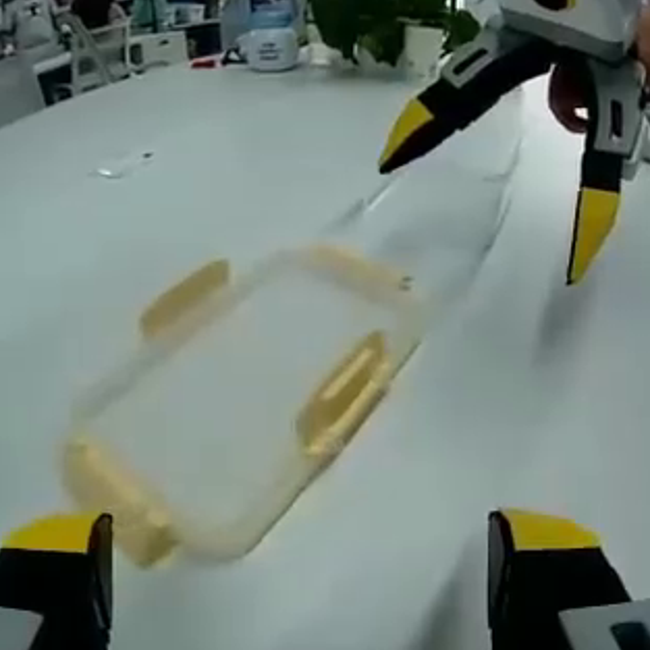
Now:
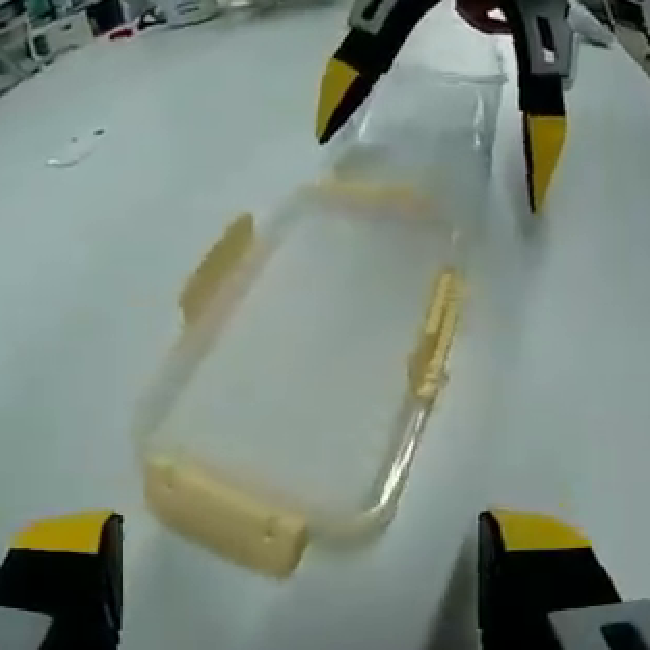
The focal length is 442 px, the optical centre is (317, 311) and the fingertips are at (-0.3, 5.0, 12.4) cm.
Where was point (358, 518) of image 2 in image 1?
[223, 540]
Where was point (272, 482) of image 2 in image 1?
[161, 487]
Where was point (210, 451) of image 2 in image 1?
[124, 450]
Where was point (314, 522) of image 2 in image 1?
[184, 531]
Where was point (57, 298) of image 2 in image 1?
[57, 292]
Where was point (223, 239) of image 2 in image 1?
[191, 276]
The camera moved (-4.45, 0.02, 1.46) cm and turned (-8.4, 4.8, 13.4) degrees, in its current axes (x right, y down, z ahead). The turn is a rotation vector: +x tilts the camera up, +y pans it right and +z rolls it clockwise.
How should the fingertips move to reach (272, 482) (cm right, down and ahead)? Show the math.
In image 1: (161, 487)
Lens distortion: too large to triangulate
Depth ≈ 15.4 cm
Right of the camera ≈ -1.7 cm
Down from the camera ≈ 6.3 cm
From the fingertips = (right, down, depth) - fingertips = (-1.7, 6.3, 15.4) - (-0.3, 5.0, 12.4) = (-1.4, 1.3, 3.0) cm
Would the fingertips close on that exact spot? no
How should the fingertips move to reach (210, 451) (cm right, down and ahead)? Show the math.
In image 1: (124, 450)
Lens distortion: too large to triangulate
Depth ≈ 16.4 cm
Right of the camera ≈ -4.2 cm
Down from the camera ≈ 5.5 cm
From the fingertips = (right, down, depth) - fingertips = (-4.2, 5.5, 16.4) - (-0.3, 5.0, 12.4) = (-3.9, 0.5, 4.0) cm
Would the fingertips close on that exact spot? no
